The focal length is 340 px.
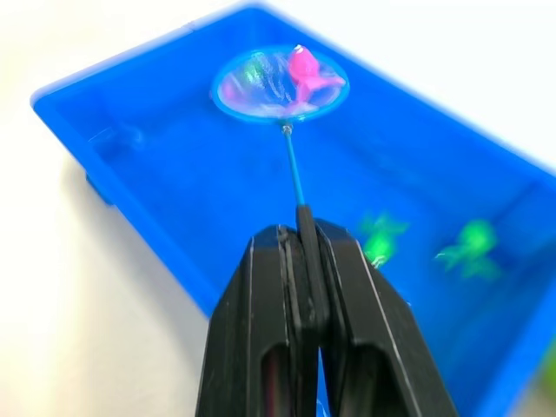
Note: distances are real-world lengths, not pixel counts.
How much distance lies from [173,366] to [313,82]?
0.17m

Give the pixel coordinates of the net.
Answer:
(280, 84)

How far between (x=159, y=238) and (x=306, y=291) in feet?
0.41

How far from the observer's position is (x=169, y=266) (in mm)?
162

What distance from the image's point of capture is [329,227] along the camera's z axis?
8.0 centimetres

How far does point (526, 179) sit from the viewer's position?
0.637 ft

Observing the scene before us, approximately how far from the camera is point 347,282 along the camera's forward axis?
0.06m

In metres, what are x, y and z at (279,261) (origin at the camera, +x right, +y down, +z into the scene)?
(0.000, 0.011, 0.068)

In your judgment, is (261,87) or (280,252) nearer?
(280,252)

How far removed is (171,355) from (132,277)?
55 millimetres

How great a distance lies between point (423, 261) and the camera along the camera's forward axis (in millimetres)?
204

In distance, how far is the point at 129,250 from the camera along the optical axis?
0.716 ft

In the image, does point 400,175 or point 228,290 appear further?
point 400,175

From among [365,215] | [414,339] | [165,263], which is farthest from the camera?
[365,215]

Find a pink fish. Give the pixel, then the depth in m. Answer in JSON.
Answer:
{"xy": [304, 69], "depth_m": 0.193}

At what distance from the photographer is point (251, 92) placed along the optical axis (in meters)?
0.19

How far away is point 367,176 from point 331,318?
18.8cm

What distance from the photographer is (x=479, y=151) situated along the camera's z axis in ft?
0.68

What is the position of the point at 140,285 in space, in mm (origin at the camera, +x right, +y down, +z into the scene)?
(-84, 48, 206)
